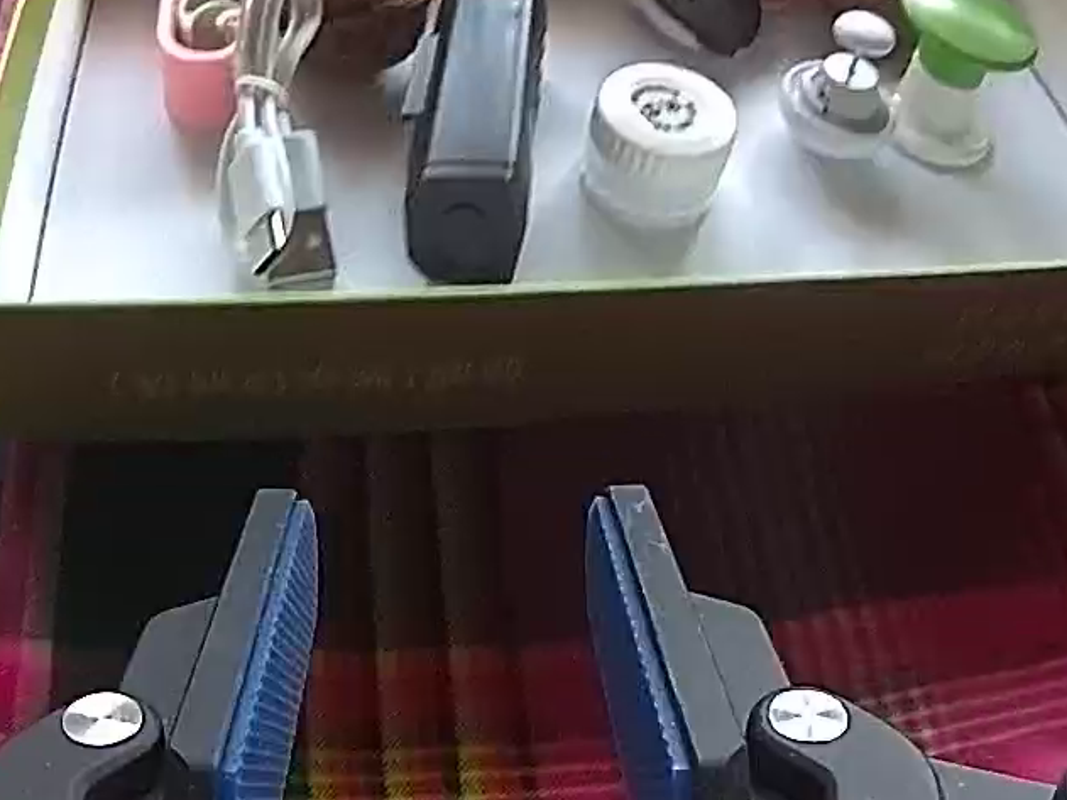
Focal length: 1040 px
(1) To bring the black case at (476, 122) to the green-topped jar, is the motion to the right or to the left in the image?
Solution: right
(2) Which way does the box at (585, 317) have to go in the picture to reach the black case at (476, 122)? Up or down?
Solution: up
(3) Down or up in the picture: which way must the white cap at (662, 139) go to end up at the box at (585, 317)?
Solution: down
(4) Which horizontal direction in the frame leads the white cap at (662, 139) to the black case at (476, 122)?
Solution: left
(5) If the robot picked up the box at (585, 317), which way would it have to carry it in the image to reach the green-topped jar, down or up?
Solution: up
